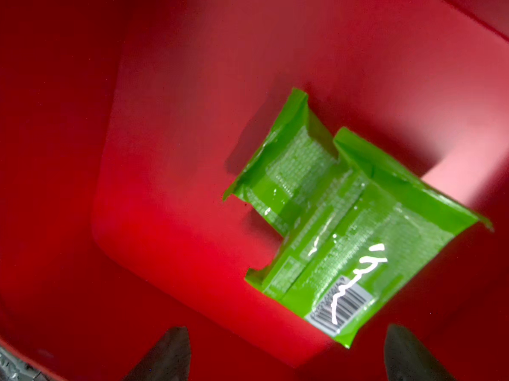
**L/R offset to the red storage box at pixel x=50, y=173 from the tips? Tell me briefly.**
Something like 97 millimetres to the left.

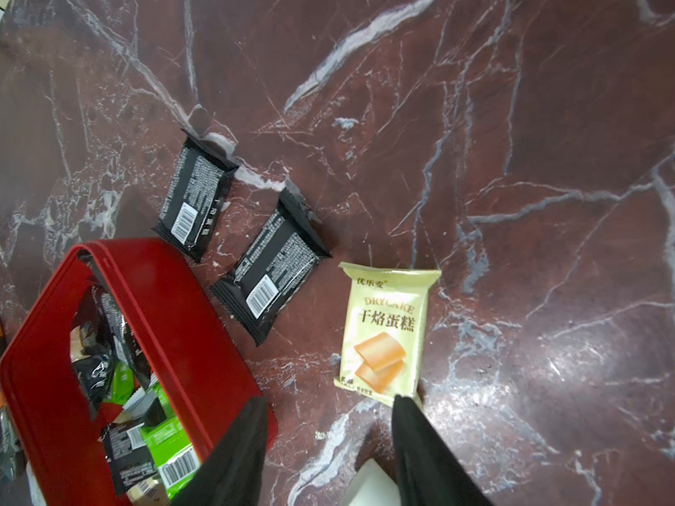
**L/R offset to the face-up cream packet from the tips? Tell me briefly.**
Something like 32 millimetres to the right.

